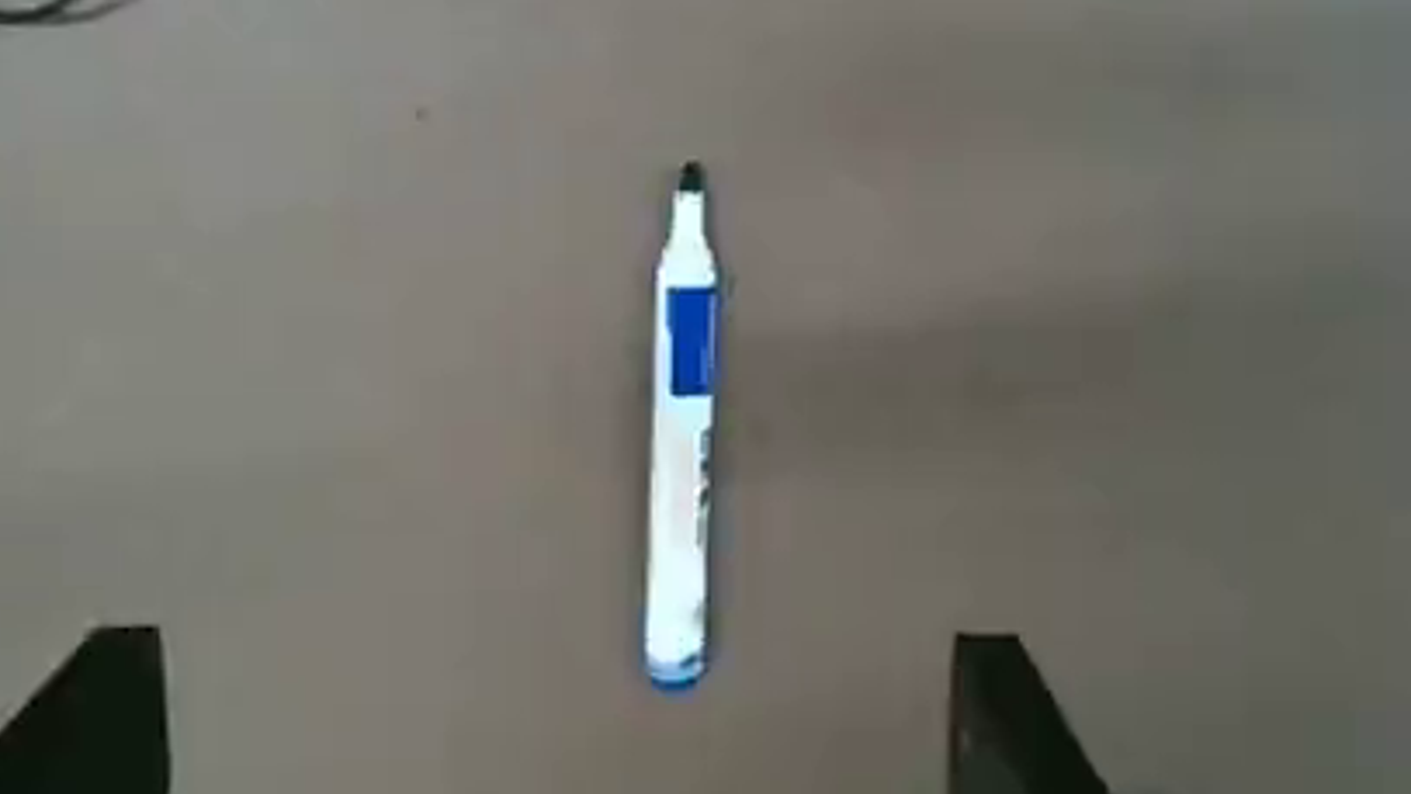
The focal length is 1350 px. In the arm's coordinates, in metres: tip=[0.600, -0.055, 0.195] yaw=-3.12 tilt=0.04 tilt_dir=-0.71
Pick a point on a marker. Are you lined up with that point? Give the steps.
Marker: at (688, 292)
Where the gripper would land: (640, 337)
Offset right in the picture: about 0.012 m
Offset up in the picture: about 0.013 m
Picture right, in the arm's axes = (cos(yaw), sin(yaw)) = (cos(-3.12), sin(-3.12)) = (-1.000, -0.022)
Picture up, in the arm's axes = (-sin(yaw), cos(yaw)) = (0.022, -1.000)
Move = offset right * picture right + offset up * picture up = 0.012 * (-1.000, -0.022) + 0.013 * (0.022, -1.000) = (-0.012, -0.013) m
New position = tip + move = (0.600, -0.055) + (-0.012, -0.013) = (0.588, -0.068) m
Distance to move = sqrt((-0.012)^2 + (-0.013)^2) = 0.018 m
Lined up (within 0.02 m)? 0.018 < 0.02, so yes
